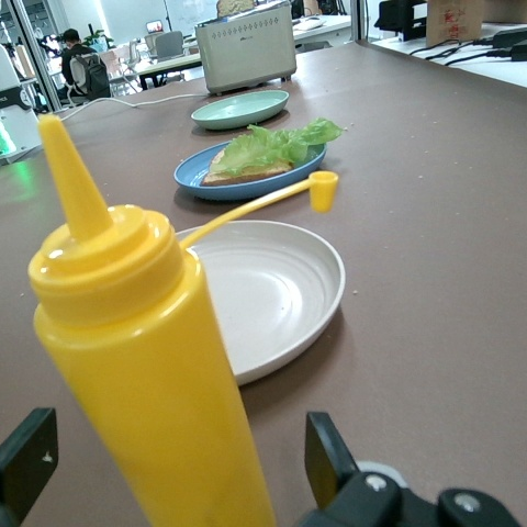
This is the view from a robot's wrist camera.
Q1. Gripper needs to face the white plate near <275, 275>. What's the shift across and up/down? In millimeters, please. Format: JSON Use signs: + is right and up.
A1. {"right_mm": 61, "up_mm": 32}

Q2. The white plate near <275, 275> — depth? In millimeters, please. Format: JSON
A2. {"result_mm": 337}

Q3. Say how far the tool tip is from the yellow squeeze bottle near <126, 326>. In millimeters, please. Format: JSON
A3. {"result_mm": 82}

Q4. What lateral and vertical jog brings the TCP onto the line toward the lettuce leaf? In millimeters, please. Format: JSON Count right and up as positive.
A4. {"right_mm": 76, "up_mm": 162}

